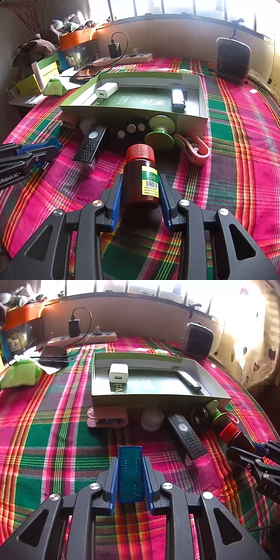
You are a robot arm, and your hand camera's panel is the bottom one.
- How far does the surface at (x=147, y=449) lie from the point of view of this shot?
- 15.1 cm.
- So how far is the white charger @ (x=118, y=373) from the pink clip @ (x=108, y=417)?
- 10.1 cm.
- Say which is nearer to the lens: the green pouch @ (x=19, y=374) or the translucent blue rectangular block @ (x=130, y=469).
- The translucent blue rectangular block.
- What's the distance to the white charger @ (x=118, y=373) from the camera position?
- 21.1 cm.
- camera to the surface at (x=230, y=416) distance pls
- 20.7 cm.
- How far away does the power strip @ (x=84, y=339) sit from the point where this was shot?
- 37.2 cm.
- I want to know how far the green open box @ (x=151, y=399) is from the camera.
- 16.4 cm.
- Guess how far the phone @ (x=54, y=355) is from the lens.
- 25.0 cm.
